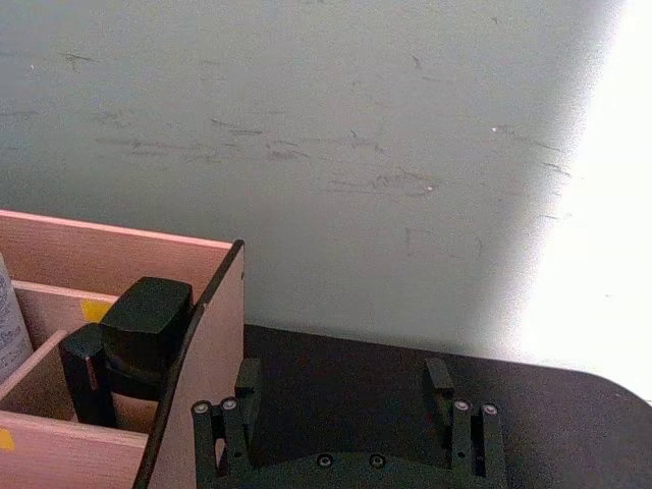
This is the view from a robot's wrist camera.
am i right that point (441, 400) is further from camera than point (200, 249)

No.

Point (293, 42) — depth (mm)?

277 millimeters.

Which lies at the greater depth: point (519, 318) or point (553, 118)?

Point (519, 318).

Which object, point (544, 83) or point (623, 229), has more distance to the camera?

Point (623, 229).

